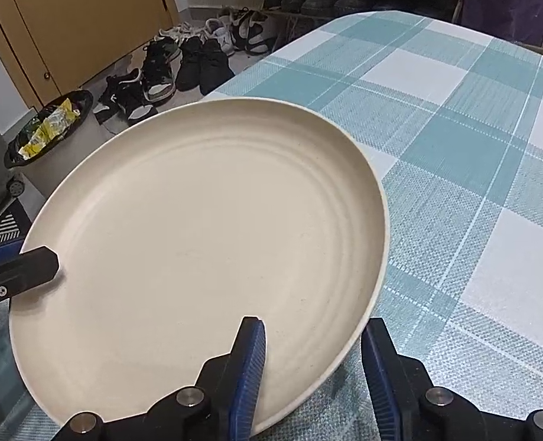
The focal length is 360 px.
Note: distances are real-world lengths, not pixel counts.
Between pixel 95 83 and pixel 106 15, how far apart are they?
35.9 centimetres

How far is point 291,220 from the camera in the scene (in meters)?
0.174

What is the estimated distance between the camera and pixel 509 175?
7.79 inches

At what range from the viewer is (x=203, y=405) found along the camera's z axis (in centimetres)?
7.4

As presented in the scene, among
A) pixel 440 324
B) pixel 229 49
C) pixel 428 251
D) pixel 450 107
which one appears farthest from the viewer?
pixel 229 49

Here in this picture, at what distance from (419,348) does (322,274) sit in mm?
57

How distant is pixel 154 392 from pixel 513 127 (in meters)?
0.290

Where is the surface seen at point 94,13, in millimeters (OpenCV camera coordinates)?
(-889, -1010, 1414)

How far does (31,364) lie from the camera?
0.132 meters

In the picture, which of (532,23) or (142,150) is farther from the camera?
(532,23)

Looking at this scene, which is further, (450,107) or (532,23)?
(532,23)

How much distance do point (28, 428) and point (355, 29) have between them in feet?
1.502

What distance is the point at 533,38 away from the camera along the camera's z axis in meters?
0.636

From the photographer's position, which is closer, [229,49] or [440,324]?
[440,324]

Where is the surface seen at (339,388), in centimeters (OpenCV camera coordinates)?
(2.9, 7.4, 14.5)

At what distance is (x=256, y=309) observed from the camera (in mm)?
153

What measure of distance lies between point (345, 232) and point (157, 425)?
0.375ft

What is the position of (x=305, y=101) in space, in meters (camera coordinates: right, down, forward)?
(0.026, -0.095, 0.279)

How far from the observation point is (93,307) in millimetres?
174

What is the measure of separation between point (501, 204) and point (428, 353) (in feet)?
0.346

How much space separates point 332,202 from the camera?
0.169 meters

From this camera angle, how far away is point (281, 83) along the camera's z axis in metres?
0.304

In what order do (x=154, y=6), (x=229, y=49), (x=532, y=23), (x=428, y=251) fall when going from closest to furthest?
(x=428, y=251)
(x=532, y=23)
(x=229, y=49)
(x=154, y=6)
